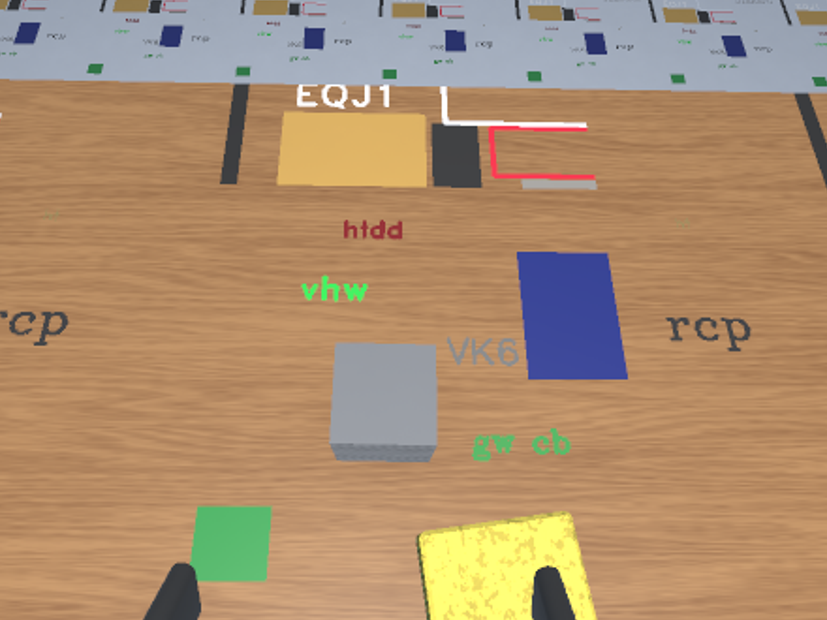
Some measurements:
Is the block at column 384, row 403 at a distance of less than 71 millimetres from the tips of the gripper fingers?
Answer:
No.
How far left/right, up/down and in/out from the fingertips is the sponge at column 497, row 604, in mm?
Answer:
Right by 47 millimetres, then down by 79 millimetres, then forward by 74 millimetres.
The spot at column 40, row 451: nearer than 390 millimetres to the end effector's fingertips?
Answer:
Yes.
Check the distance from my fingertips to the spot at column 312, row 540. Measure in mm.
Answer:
Approximately 136 millimetres.
